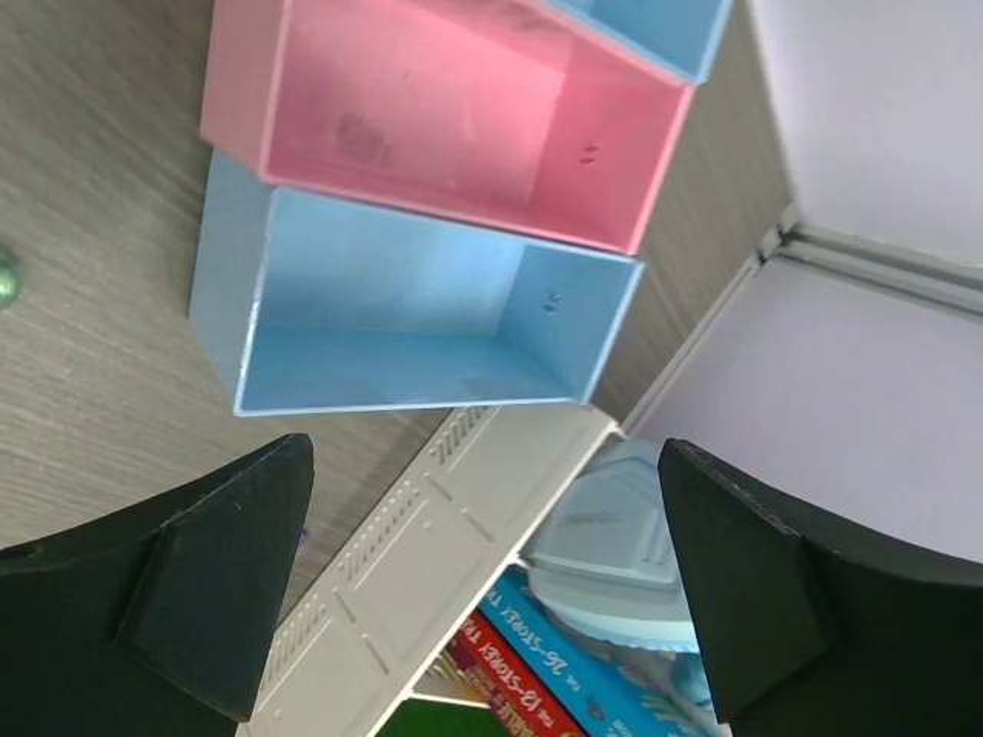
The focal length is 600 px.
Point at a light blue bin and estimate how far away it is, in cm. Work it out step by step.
Position in the image: (335, 306)
Endpoints: (195, 275), (597, 379)
Apparent span = sqrt((597 - 195)^2 + (379 - 275)^2) = 415 px
True span ≈ 17.9 cm
Distance = focal length * true span / apparent span = 600 * 17.9 / 415 = 25.9 cm
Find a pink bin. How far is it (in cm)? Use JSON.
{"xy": [479, 111], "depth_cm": 27.7}
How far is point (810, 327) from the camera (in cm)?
52.3
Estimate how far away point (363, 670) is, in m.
0.29
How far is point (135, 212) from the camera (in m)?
0.21
